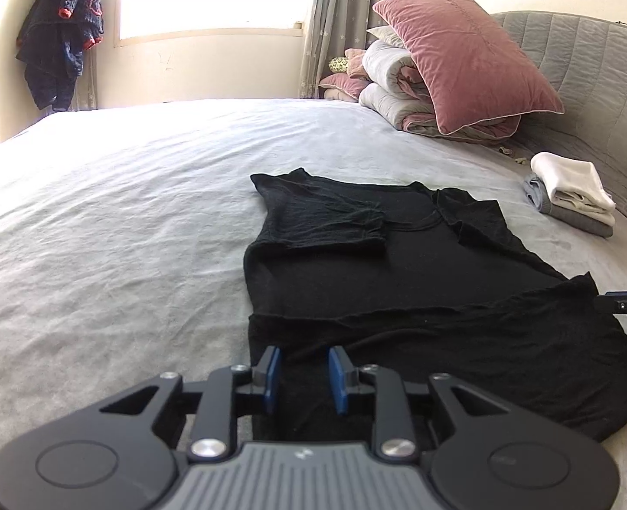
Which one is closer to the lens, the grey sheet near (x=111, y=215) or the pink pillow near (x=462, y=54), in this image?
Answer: The grey sheet is closer.
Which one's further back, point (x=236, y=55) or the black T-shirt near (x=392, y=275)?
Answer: That's point (x=236, y=55).
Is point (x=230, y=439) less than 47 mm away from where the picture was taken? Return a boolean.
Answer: False
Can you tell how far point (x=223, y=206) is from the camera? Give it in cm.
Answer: It's roughly 35.7 cm from the lens.
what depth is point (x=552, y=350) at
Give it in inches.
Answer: 7.9 in or so.
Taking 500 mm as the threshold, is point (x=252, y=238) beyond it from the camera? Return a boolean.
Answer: False
